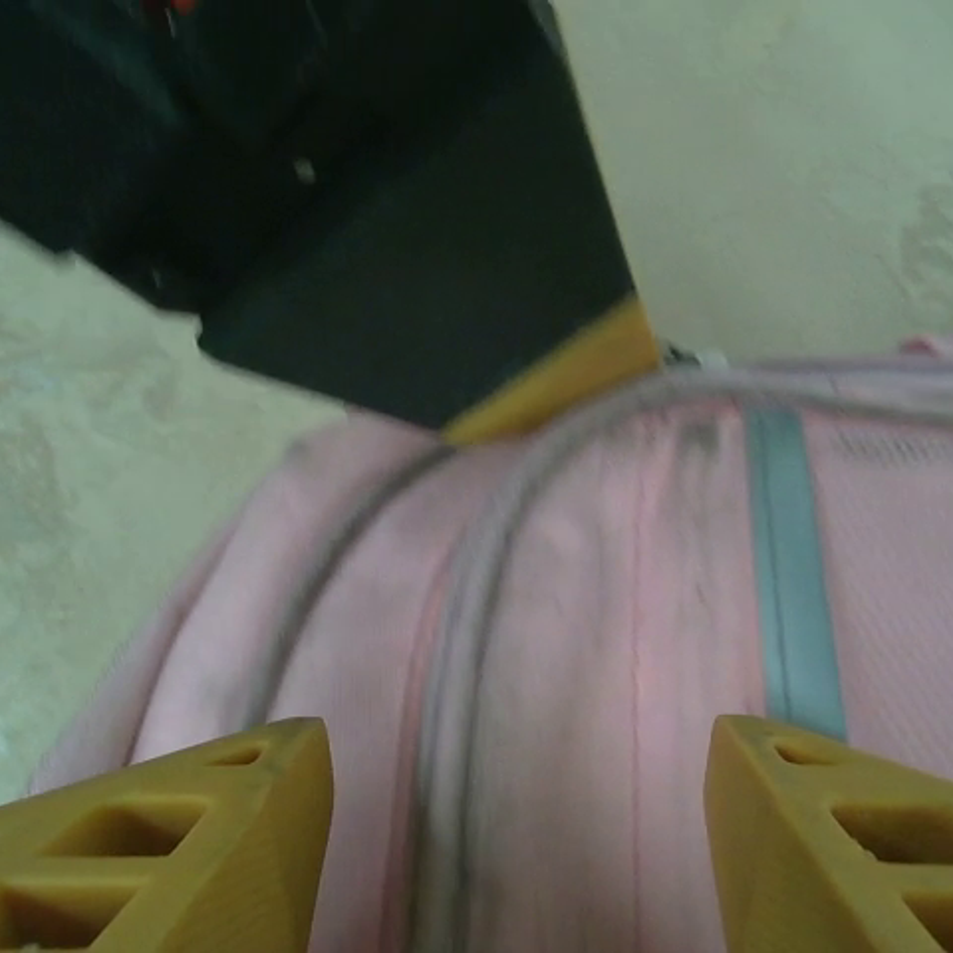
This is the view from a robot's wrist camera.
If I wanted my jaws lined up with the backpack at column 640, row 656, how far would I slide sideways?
Right 0.6 in
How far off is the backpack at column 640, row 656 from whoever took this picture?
~4.5 in
